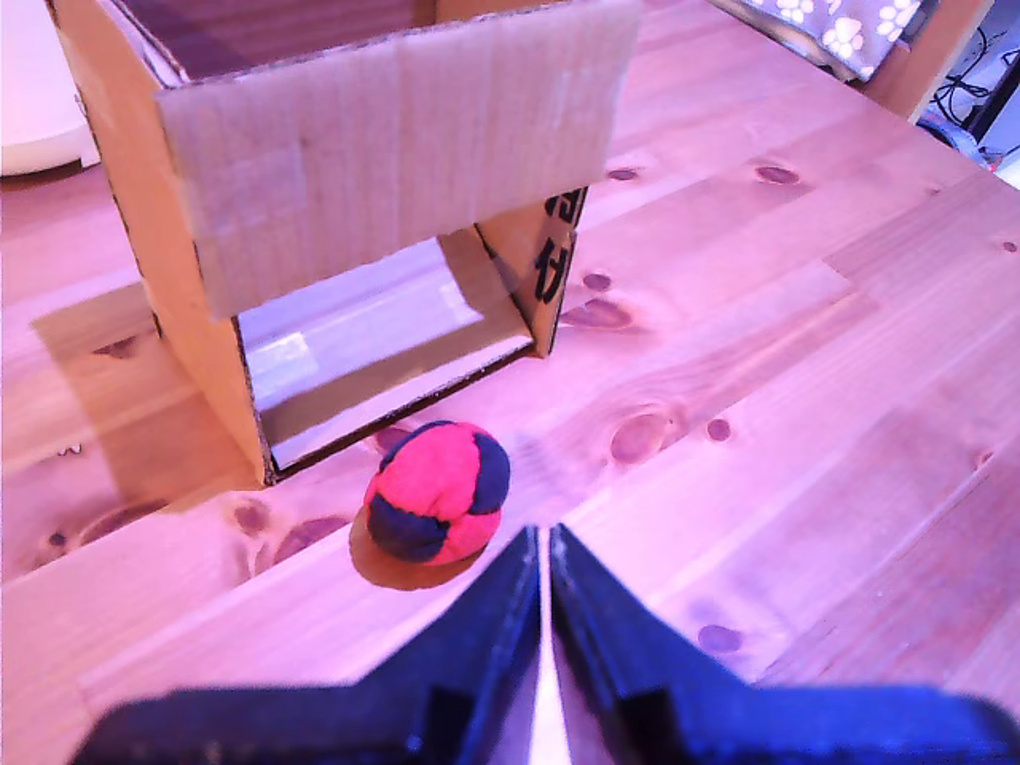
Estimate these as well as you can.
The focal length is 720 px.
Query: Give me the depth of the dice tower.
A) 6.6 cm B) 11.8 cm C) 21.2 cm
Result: C
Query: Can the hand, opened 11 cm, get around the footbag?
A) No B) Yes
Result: B
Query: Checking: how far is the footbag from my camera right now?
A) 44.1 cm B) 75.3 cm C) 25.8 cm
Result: C
